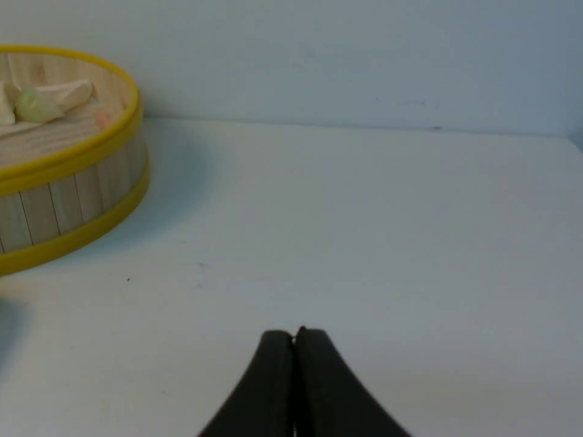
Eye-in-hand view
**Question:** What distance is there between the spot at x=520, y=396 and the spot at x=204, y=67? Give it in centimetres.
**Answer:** They're about 40.1 centimetres apart.

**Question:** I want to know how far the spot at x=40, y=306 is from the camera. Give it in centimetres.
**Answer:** 33.4 centimetres, roughly.

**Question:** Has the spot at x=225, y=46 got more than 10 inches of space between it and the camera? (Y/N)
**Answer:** Y

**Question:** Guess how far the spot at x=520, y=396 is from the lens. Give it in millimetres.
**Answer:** The camera is 296 millimetres from the spot at x=520, y=396.

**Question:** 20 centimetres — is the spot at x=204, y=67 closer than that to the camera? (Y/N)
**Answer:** N

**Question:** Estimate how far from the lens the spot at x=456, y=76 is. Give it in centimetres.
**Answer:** Its depth is about 54.2 centimetres.

